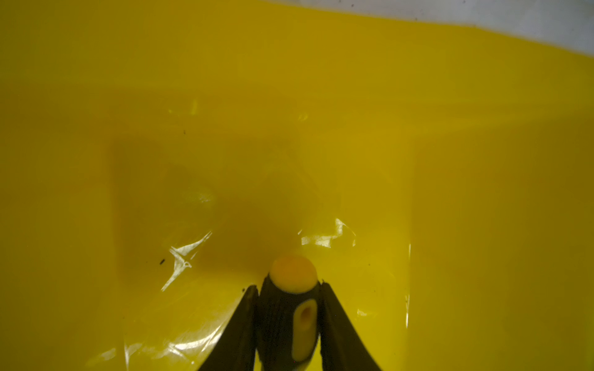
Under 5 centimetres from my fingertips to the screwdriver @ [290, 308]?
Answer:
yes
